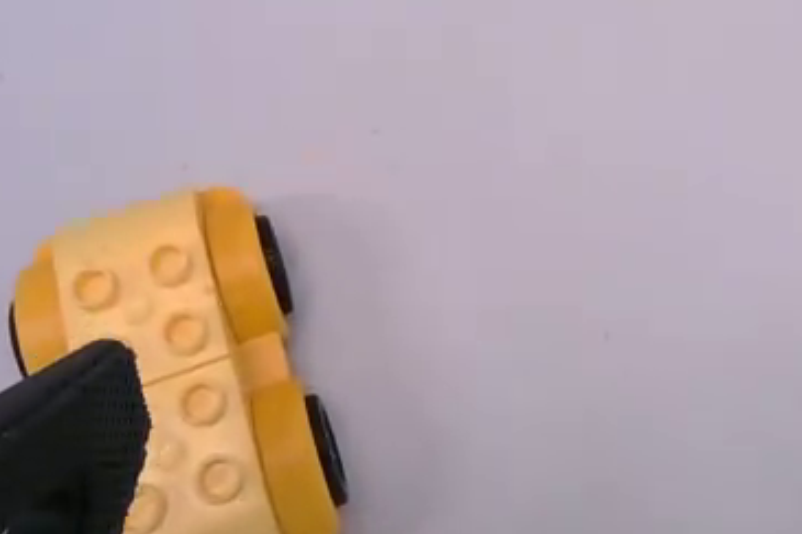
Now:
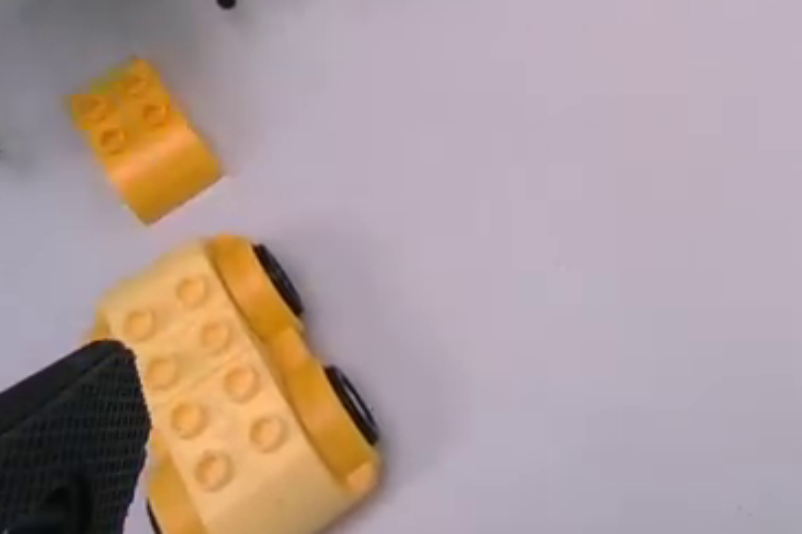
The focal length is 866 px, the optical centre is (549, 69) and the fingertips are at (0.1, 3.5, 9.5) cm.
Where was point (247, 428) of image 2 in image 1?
[196, 465]
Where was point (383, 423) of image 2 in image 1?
[355, 477]
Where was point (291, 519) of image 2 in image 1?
out of view
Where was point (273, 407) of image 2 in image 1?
[235, 447]
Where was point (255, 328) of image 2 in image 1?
[234, 325]
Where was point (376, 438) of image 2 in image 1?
[344, 498]
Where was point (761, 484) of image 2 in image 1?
out of view
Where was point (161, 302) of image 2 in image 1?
[128, 265]
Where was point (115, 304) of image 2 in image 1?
[70, 250]
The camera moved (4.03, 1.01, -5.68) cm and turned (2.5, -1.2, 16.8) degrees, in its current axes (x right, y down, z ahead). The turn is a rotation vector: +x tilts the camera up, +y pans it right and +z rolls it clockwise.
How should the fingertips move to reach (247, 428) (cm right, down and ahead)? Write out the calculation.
In image 1: (196, 465)
Lens distortion: small
With the camera's turn undone = (196, 465) rotated by (-2.5, 1.2, -16.8) degrees = (345, 593)
Disparity in y = 593 - 428 = 165 px
Pixels from centre = 593 - 69 = 524 px
Depth = (focal length * move down - pixels from centre * move ahead) / disparity = (866 * 1.01 - 524 * (-5.68)) / 165 = (874.66 - (-2976.32)) / 165 = 3850.98 / 165 = 23.3 cm
Right of the camera ~ -8.3 cm
Down from the camera ~ 9.8 cm
Offset = (right, down, depth) - fingertips = (-8.3, 9.8, 23.3) - (0.1, 3.5, 9.5) = (-8.4, 6.3, 13.8) cm
Between the fingers? no
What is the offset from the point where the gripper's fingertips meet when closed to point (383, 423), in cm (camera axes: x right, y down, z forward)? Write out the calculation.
In image 1: (355, 477)
Lens distortion: small
With the camera's turn undone = (355, 477) rotated by (-2.5, 1.2, -16.8) degrees = (503, 560)
Disparity in y = 560 - 423 = 137 px
Pixels from centre = 560 - 69 = 491 px
Depth = (focal length * move down - pixels from centre * move ahead) / disparity = (866 * 1.01 - 491 * (-5.68)) / 137 = (874.66 - (-2788.88)) / 137 = 3663.54 / 137 = 26.7 cm
Right of the camera = (x - centre x) * depth / focal length = (383 - 549) * 26.7 / 866 = -5.1 cm
Down from the camera = (y - centre y) * depth / focal length = (423 - 69) * 26.7 / 866 = 10.9 cm
Offset = (right, down, depth) - fingertips = (-5.1, 10.9, 26.7) - (0.1, 3.5, 9.5) = (-5.2, 7.4, 17.2) cm
Between the fingers? no
